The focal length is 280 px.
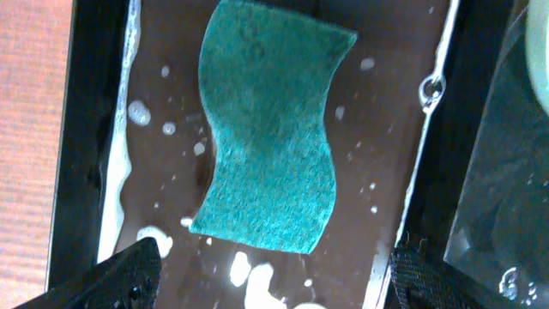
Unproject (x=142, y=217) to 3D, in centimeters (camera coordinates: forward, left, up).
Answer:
(16.3, 7.8, -3.7)

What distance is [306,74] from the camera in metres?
0.158

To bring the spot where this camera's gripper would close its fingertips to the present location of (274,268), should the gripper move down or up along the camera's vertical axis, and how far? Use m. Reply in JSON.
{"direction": "down", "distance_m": 0.037}

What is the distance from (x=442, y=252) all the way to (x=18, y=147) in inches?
9.49

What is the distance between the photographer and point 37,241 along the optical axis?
0.533 feet

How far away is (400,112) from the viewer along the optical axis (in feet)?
0.547

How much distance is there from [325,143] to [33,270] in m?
0.190

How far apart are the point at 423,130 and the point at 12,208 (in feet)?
0.807

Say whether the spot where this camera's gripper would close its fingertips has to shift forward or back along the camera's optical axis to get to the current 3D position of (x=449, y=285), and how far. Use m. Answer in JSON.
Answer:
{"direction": "back", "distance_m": 0.030}

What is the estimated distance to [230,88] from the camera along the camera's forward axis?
0.156 metres

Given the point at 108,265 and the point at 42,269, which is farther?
the point at 42,269

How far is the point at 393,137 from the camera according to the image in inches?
6.63

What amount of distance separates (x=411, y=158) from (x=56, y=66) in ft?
0.690

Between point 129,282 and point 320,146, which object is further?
point 320,146

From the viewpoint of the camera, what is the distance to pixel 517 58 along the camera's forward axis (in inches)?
6.59

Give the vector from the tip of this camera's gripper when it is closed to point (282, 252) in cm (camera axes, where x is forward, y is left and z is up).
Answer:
(7.7, -0.5, -2.7)

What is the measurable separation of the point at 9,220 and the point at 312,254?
179 mm

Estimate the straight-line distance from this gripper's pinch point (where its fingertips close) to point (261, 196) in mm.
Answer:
71

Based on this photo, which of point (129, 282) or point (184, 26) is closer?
point (129, 282)

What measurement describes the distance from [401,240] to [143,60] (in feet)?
0.615

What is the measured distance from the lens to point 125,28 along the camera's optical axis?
0.484ft

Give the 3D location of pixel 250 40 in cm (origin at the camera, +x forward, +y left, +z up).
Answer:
(15.2, 1.4, 6.3)

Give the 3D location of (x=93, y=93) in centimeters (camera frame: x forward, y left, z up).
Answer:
(13.7, 9.1, 3.1)

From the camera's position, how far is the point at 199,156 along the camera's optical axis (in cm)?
16.1

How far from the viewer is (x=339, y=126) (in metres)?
0.165
